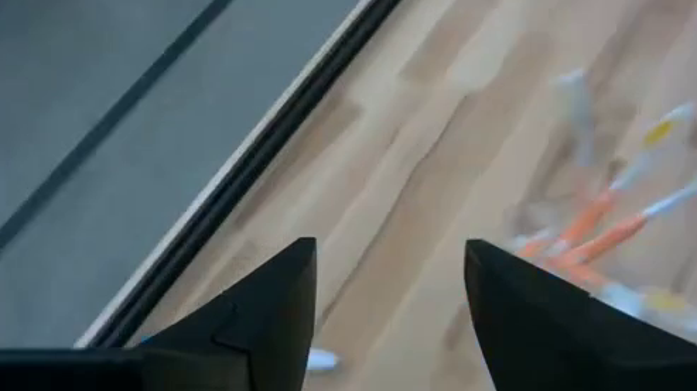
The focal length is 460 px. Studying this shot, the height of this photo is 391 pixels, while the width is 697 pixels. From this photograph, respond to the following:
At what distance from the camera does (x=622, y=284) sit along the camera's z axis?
369 millimetres

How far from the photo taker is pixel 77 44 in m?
1.850

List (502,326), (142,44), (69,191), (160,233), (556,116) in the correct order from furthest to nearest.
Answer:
(142,44), (69,191), (160,233), (556,116), (502,326)

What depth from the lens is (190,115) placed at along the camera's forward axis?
1.609 metres

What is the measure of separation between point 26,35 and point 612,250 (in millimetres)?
2340

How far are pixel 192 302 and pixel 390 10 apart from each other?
0.375 metres

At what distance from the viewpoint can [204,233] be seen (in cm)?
43.8

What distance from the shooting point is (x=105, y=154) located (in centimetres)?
160.8

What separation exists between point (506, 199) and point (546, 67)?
152mm

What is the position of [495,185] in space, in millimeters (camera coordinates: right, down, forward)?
(134, -9, 418)

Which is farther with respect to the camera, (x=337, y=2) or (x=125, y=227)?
(x=337, y=2)

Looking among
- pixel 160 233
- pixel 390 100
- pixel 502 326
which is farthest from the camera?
pixel 160 233

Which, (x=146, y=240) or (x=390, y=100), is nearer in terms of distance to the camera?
(x=390, y=100)

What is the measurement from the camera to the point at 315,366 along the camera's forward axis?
1.236 feet

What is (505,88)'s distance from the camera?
45.4cm

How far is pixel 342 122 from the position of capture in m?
0.471

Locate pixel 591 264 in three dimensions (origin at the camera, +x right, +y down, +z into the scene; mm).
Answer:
(201, 57, 378)

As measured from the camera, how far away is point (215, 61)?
168.4cm

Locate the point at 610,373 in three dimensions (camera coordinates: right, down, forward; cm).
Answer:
(3.2, 2.2, 5.7)

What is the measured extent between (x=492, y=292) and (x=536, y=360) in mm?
17

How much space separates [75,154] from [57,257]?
0.380 metres

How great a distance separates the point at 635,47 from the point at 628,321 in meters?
0.481
